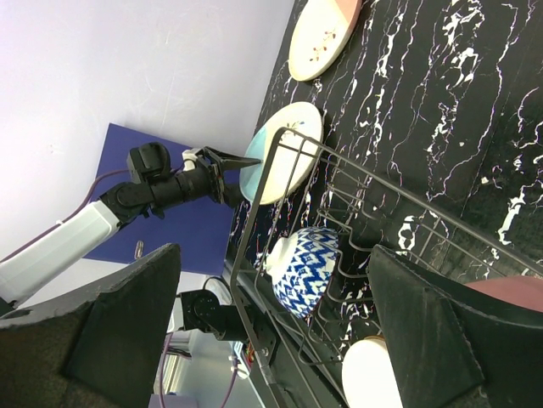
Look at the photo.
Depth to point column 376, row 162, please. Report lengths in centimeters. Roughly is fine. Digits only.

44

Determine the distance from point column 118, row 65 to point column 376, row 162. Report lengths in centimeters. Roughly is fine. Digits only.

58

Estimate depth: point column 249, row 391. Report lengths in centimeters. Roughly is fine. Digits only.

58

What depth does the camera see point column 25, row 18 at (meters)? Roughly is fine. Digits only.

0.61

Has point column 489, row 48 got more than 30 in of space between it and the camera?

No.

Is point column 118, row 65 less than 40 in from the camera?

Yes.

